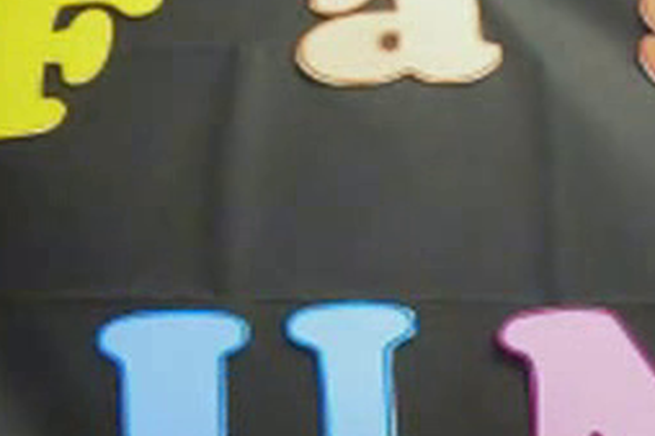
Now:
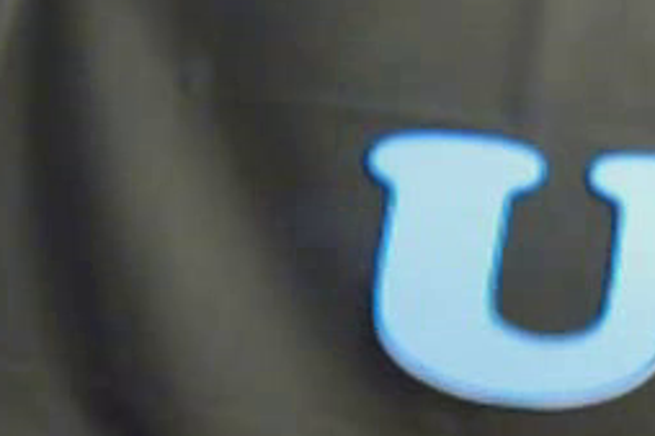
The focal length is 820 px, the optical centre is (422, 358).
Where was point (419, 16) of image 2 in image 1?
[121, 201]
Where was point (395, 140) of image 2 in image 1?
[116, 322]
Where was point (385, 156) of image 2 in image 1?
[110, 337]
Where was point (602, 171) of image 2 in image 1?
[298, 324]
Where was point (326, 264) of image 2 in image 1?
out of view
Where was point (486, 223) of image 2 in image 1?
[206, 385]
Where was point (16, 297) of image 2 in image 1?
out of view
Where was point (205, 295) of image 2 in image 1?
out of view
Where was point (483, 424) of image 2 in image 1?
out of view
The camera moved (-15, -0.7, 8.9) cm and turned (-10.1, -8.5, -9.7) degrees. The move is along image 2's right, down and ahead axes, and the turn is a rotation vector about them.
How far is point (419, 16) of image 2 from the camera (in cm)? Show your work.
In image 1: (121, 201)
Lens distortion: too large to triangulate
Depth by eye: about 74.9 cm
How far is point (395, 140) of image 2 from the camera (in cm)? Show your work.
In image 1: (116, 322)
Lens distortion: too large to triangulate
Depth by eye: about 76.6 cm
